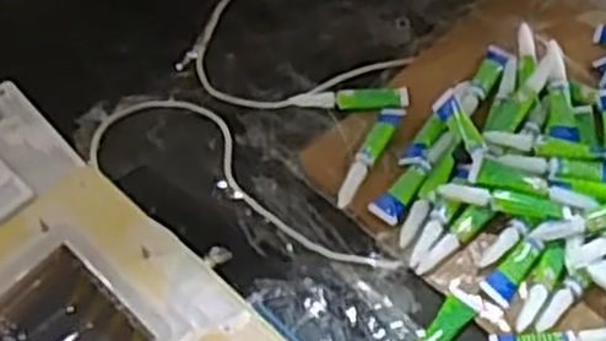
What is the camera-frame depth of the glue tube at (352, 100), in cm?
64.3
